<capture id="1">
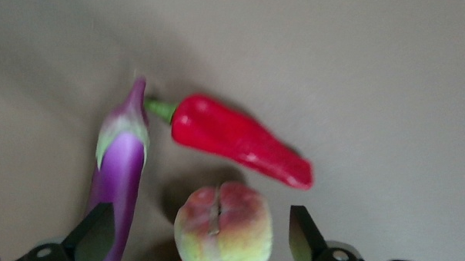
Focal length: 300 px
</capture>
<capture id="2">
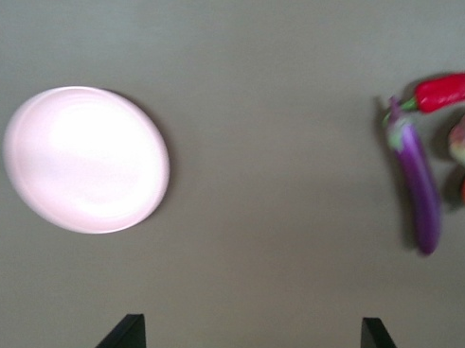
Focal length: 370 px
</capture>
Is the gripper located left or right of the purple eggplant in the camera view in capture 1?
right
